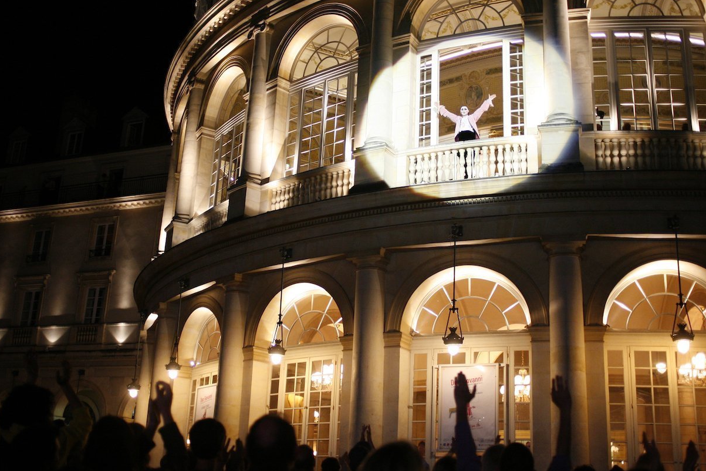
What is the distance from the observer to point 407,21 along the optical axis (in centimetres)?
1871

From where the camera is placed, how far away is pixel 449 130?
81.2 ft

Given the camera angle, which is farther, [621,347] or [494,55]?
[494,55]

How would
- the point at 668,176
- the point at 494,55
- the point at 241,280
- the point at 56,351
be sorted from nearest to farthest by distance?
the point at 668,176 → the point at 241,280 → the point at 494,55 → the point at 56,351

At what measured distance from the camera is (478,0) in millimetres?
19698

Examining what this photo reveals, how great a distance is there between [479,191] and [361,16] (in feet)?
19.3

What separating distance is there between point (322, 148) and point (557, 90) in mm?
5962

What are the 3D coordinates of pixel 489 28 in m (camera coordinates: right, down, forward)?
(3.10, -4.70, 18.88)

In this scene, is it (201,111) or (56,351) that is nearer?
(201,111)

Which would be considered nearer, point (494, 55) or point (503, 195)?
point (503, 195)

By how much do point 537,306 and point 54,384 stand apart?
2749 centimetres

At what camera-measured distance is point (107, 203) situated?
39.1 metres

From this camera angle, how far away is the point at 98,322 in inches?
1459

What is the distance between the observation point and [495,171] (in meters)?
16.6

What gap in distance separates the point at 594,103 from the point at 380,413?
810 cm

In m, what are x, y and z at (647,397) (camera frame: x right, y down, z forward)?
(5.50, 3.03, 15.64)

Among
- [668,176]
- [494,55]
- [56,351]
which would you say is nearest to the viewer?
[668,176]

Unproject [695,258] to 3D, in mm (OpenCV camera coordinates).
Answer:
(6465, 426, 15778)

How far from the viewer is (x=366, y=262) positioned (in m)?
16.9

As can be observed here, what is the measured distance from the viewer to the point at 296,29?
20621 millimetres

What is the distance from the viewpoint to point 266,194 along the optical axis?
65.0 feet

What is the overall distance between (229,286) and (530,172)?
756 centimetres

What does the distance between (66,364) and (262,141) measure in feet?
47.6
